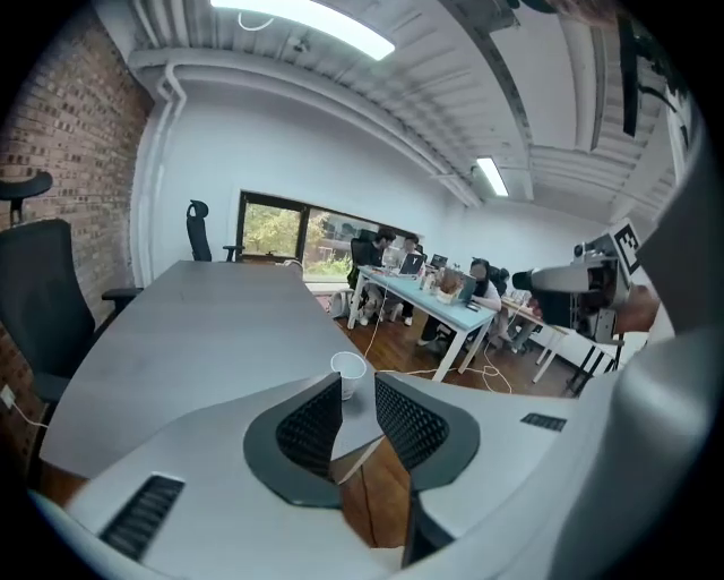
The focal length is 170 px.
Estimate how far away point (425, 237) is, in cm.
388.5
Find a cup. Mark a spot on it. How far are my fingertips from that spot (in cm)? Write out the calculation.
Where the fingertips would meet: at (369, 366), depth ≈ 11.0 cm
Cup: at (348, 368), depth ≈ 37.2 cm
Ahead = object depth − fingertip depth = 37.2 − 11.0 = 26.2 cm
Right of the fingertips ≈ -2.9 cm
Down from the fingertips ≈ 13.3 cm
Total distance = √(ahead² + right² + down²) = √(26.2² + (-2.9)² + 13.3²) = 29.5 cm
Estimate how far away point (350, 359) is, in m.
0.370
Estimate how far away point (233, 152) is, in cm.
136.2
